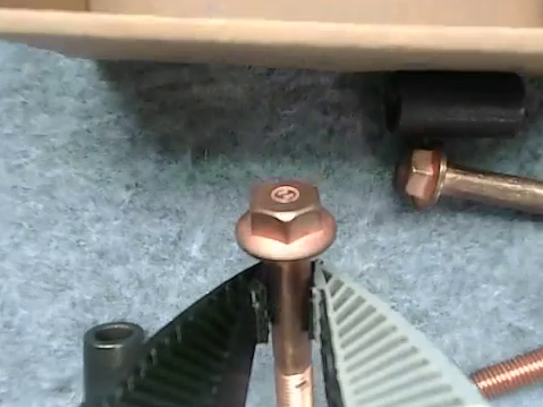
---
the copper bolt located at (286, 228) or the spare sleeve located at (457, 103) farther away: The spare sleeve.
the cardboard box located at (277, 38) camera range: 10.1 cm.
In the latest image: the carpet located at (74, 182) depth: 16.1 cm.
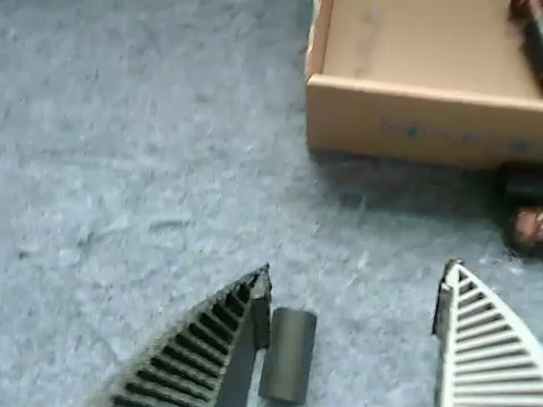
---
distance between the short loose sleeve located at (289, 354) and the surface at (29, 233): 13.1 cm.
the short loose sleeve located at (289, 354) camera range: 18.7 cm.
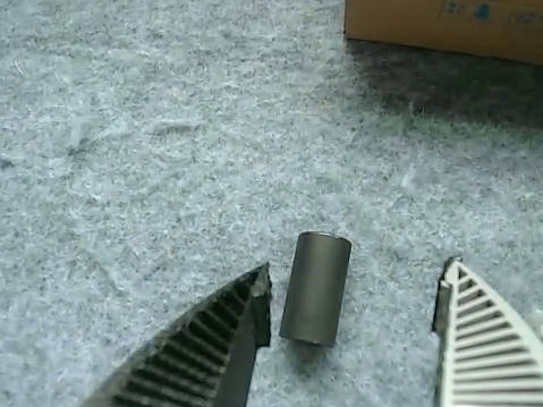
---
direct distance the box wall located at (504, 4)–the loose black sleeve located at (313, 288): 10.9 cm.
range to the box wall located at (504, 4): 16.1 cm.
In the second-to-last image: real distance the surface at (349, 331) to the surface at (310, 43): 11.8 cm.
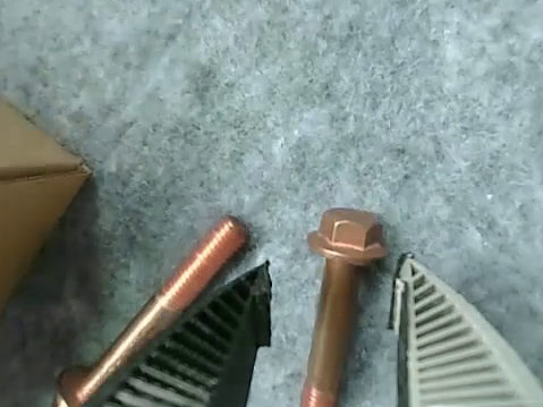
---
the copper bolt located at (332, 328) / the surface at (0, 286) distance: 9.3 cm.
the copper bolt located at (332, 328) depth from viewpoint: 13.1 cm.
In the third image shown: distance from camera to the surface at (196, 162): 18.9 cm.
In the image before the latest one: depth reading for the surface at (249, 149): 18.9 cm.
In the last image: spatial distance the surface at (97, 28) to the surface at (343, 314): 10.3 cm.
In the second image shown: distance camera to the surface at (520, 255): 21.3 cm.
